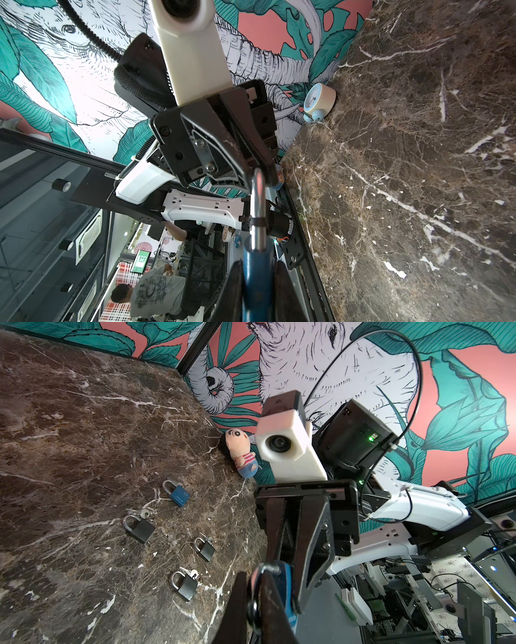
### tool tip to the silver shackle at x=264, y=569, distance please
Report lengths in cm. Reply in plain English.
1.0 centimetres.

